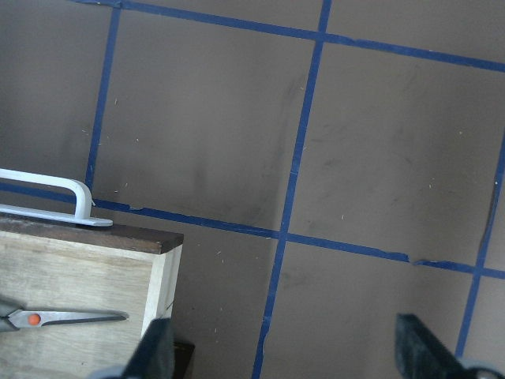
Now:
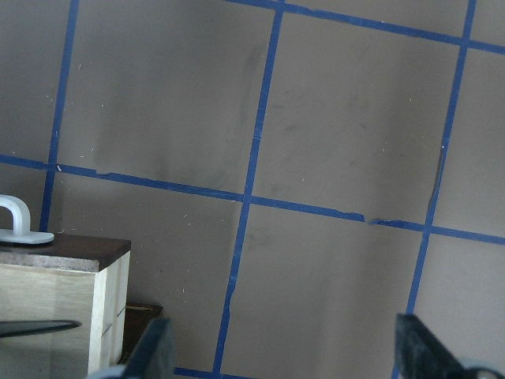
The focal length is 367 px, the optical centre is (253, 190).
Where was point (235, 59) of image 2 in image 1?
[272, 92]
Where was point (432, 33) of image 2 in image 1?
[484, 62]
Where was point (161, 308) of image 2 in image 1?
[193, 347]
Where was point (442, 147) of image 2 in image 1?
[495, 183]
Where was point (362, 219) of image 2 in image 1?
[406, 260]
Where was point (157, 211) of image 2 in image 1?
[190, 247]
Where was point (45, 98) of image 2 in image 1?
[81, 132]
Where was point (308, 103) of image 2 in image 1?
[349, 136]
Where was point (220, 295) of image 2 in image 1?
[254, 336]
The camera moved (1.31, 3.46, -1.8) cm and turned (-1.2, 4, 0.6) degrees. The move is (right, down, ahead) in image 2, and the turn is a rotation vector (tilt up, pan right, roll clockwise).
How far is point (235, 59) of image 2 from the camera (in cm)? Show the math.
Match in image 1: (272, 92)
Lens distortion: small
With the camera's turn undone = (272, 92) rotated by (1.2, -4, -0.6) degrees = (245, 84)
Disparity in y = 84 - 59 = 25 px
Pixels from centre = 84 - 190 = -106 px
Depth = (focal length * move down - pixels from centre * move ahead) / disparity = (367 * 3.46 - (-106) * (-1.8)) / 25 = (1269.82 - 190.8) / 25 = 1079.02 / 25 = 43.2 cm
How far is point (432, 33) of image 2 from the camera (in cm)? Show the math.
Match in image 1: (484, 62)
Lens distortion: small
With the camera's turn undone = (484, 62) rotated by (1.2, -4, -0.6) degrees = (450, 56)
Disparity in y = 56 - 33 = 23 px
Pixels from centre = 56 - 190 = -134 px
Depth = (focal length * move down - pixels from centre * move ahead) / disparity = (367 * 3.46 - (-134) * (-1.8)) / 23 = (1269.82 - 241.2) / 23 = 1028.62 / 23 = 44.7 cm
